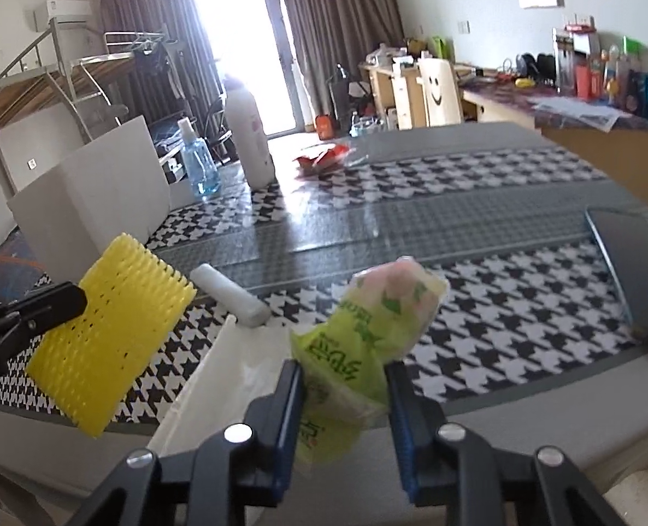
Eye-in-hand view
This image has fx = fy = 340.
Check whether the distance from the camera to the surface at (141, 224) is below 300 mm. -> no
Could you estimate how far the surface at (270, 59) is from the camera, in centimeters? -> It's 330.3 cm away.
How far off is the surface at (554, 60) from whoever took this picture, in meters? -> 0.875 m, roughly.
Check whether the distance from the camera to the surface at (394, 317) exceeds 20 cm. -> no
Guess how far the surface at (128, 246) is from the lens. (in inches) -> 6.9 in, roughly.
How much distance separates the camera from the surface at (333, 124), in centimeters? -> Somewhere near 337.0 cm.
